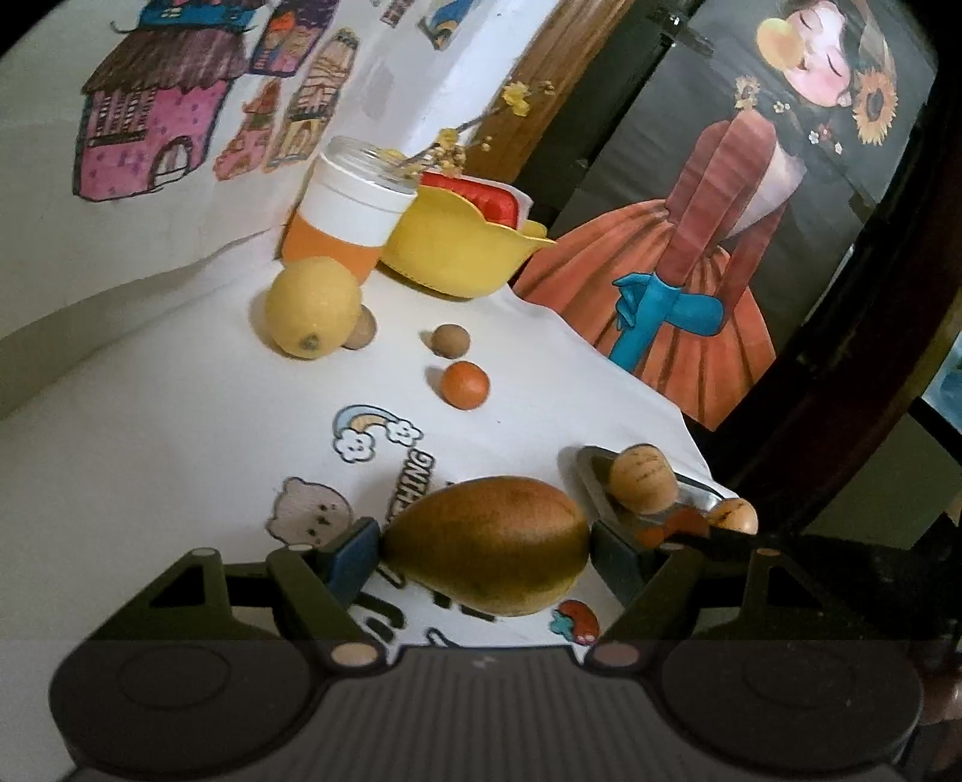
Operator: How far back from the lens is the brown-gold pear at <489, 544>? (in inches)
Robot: 5.3 in from the camera.
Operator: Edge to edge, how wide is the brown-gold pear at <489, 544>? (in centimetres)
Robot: Around 6.1 cm, I'd say.
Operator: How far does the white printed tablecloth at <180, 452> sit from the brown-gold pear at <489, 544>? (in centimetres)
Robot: Approximately 12.6 cm.
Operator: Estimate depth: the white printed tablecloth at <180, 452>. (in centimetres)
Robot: Approximately 14.7 cm.
